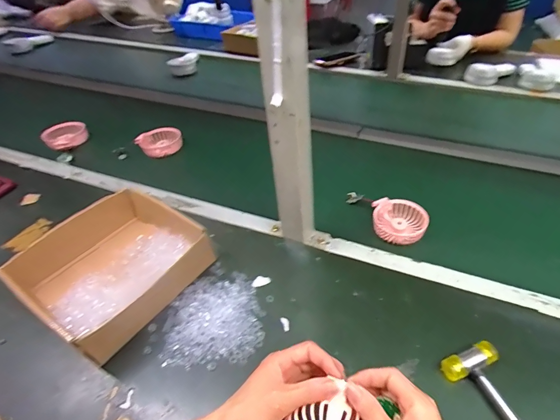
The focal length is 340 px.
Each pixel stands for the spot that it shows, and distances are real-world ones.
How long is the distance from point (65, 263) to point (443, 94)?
1.068 meters

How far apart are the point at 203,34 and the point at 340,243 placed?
1.381 metres

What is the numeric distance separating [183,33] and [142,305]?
142.6 centimetres

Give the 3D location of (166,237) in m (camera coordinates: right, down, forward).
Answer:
(-0.177, 0.044, 0.565)

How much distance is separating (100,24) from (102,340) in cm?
177.9

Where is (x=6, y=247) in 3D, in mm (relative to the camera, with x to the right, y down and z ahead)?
(-449, 63, 620)

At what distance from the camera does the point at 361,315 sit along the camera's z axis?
0.448 m

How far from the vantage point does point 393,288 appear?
461mm

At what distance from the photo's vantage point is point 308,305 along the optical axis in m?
0.471

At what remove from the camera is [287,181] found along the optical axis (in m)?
0.496

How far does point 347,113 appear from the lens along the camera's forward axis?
118.1 cm

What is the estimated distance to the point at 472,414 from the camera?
1.144 ft

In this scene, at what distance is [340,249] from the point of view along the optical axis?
54.0 cm

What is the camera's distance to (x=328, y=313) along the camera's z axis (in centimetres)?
45.8

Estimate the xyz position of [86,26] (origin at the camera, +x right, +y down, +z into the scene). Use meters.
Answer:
(-0.870, -0.837, 1.664)

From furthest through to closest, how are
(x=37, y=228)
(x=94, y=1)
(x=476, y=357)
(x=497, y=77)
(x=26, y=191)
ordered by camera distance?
(x=94, y=1)
(x=497, y=77)
(x=26, y=191)
(x=37, y=228)
(x=476, y=357)

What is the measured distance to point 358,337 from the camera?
1.413ft

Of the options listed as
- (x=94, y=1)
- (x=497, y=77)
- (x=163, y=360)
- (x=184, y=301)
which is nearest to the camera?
(x=163, y=360)

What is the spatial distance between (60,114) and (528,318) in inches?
46.99

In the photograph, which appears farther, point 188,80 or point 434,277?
point 188,80

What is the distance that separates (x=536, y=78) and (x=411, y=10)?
1.344 ft

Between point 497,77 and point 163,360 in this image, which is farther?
point 497,77
